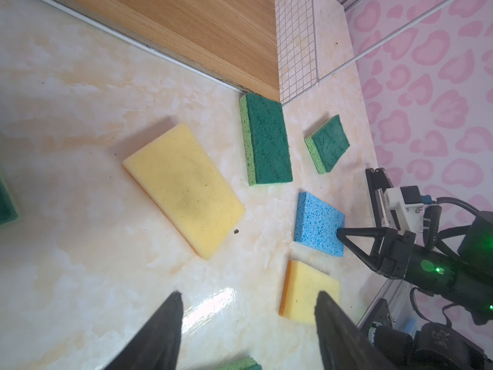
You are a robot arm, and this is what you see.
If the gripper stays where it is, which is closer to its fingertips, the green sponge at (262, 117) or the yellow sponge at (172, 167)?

The yellow sponge

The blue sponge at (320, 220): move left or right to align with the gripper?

Left

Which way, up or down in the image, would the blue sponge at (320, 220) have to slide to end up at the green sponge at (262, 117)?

Up

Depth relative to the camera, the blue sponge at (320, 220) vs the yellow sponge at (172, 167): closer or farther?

Farther

